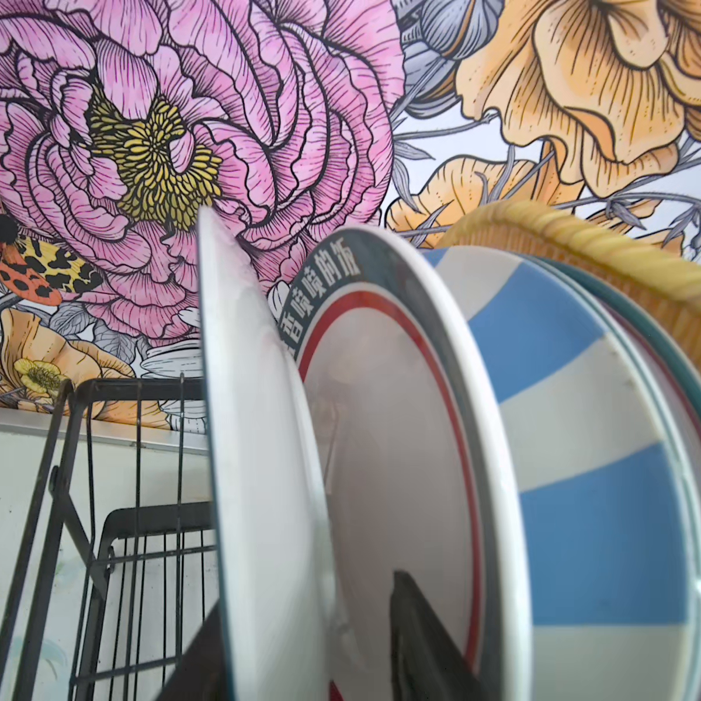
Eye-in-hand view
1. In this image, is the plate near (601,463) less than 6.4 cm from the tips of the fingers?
No.
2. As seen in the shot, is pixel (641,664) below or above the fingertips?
Below.
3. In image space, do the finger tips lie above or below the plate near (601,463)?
Below.
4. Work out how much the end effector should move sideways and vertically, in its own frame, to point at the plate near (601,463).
Right by 7.6 cm and up by 2.1 cm.
